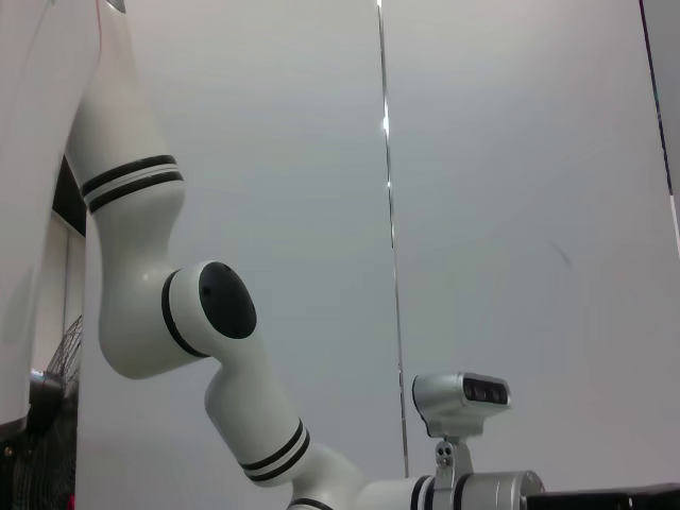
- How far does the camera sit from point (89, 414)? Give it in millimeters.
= 791
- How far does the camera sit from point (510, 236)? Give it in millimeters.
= 912
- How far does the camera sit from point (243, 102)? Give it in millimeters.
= 924
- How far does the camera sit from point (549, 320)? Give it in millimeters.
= 889
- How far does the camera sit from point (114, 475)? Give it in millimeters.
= 780
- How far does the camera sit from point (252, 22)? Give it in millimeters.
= 953
